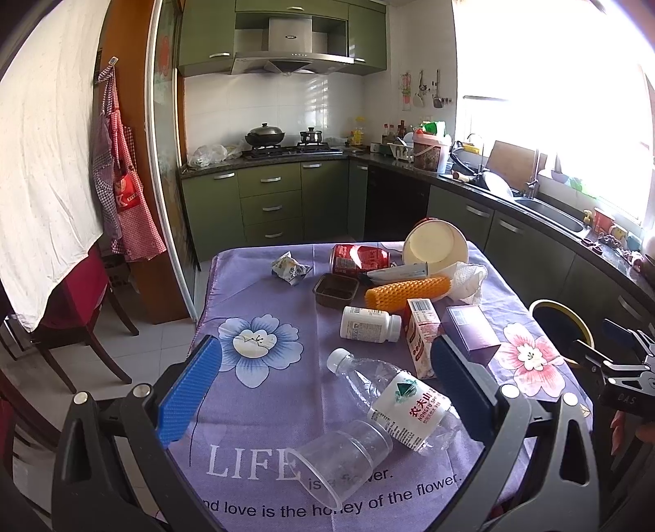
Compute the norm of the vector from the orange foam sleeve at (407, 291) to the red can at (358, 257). 13.0 cm.
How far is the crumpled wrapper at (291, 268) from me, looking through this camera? 47.1 cm.
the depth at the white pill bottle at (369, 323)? 33.3 cm.
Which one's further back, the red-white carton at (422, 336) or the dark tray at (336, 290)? The dark tray.
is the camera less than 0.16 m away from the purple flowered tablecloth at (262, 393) No.
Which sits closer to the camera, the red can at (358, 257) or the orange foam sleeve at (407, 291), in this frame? The orange foam sleeve.
